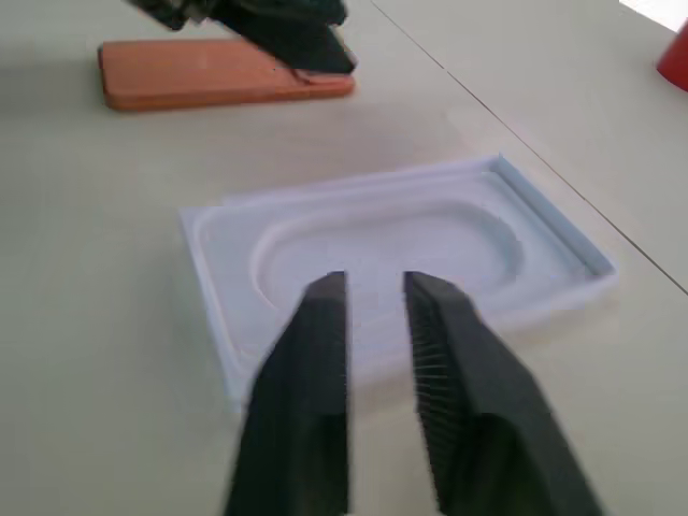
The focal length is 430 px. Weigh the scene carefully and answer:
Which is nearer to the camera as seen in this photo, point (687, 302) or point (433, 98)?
point (687, 302)

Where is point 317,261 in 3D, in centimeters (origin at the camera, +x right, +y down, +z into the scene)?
(-1.0, 0.2, 20.0)

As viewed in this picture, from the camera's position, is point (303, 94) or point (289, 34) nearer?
point (289, 34)

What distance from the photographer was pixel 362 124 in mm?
289

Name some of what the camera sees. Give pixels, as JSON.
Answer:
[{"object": "phone", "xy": [220, 70]}]

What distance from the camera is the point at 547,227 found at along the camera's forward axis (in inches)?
9.59

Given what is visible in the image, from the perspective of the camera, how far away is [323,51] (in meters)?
0.19

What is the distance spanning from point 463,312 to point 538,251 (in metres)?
0.18

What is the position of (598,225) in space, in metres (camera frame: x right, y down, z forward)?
(0.157, -0.020, 0.255)

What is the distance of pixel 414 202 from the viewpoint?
0.24 metres

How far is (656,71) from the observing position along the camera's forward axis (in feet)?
1.43

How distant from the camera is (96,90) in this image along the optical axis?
10.58 inches

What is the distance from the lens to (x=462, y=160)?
0.27 metres

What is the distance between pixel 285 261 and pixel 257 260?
13 mm

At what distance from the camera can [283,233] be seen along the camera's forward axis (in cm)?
20.8

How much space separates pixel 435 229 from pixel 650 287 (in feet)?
0.39

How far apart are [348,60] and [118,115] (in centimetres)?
15.2

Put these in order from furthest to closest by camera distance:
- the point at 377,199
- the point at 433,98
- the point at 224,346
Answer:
1. the point at 433,98
2. the point at 377,199
3. the point at 224,346
